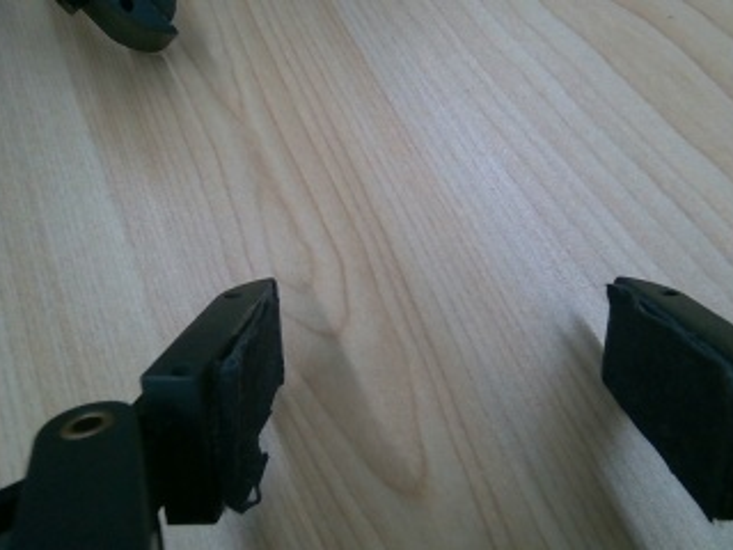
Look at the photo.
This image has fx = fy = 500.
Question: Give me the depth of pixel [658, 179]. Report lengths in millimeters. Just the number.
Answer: 116

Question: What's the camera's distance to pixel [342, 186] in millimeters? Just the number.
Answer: 124

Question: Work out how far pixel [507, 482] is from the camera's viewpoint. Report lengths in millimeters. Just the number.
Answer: 96

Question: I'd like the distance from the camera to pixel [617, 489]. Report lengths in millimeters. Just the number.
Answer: 94

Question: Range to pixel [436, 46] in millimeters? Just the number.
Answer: 137

